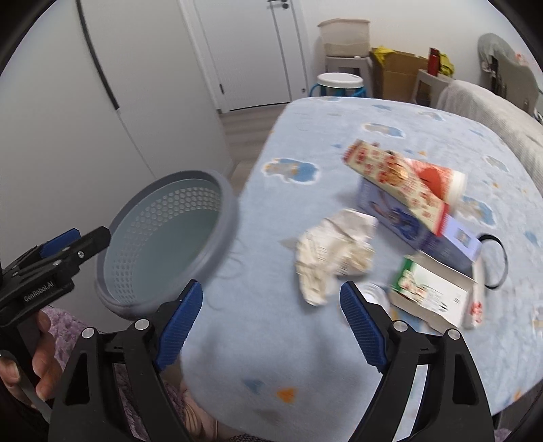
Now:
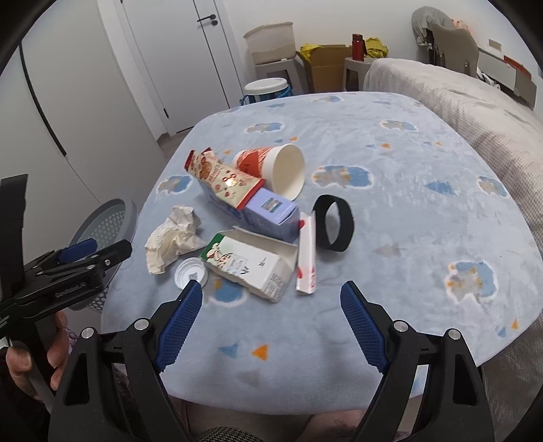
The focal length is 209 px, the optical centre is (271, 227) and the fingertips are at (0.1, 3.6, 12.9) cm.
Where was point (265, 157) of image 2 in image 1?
[452, 181]
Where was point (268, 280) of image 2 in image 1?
[460, 318]
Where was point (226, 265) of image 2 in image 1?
[424, 300]
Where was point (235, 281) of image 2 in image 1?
[417, 314]
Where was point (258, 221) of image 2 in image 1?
[446, 250]
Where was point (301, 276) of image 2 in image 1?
[474, 312]
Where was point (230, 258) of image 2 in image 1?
[426, 291]
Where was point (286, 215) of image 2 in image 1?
[475, 252]
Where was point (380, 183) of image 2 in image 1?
[501, 225]
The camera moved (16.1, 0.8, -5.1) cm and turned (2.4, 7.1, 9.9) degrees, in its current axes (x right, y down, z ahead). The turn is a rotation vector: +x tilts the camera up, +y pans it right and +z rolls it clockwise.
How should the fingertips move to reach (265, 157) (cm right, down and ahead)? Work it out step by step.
Match in image 1: (452, 181)
Lens distortion: too large to triangulate
Depth ≈ 22.7 cm
Right of the camera ≈ -0.7 cm
Down from the camera ≈ -7.9 cm
Offset = (right, down, depth) - fingertips = (-0.7, -7.9, 22.7) - (0.1, 3.6, 12.9) = (-0.8, -11.5, 9.8) cm
If I closed now, would that point be between the fingertips? no
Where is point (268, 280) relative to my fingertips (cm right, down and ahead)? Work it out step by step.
Match in image 1: (460, 318)
Lens distortion: too large to triangulate
Depth ≈ 17.7 cm
Right of the camera = (x - centre x) · depth / focal length = (268 - 271) · 17.7 / 209 = -0.3 cm
Down from the camera = (y - centre y) · depth / focal length = (280 - 227) · 17.7 / 209 = 4.5 cm
Offset = (right, down, depth) - fingertips = (-0.3, 4.5, 17.7) - (0.1, 3.6, 12.9) = (-0.4, 0.9, 4.8) cm
If I closed now, would that point be between the fingertips? no
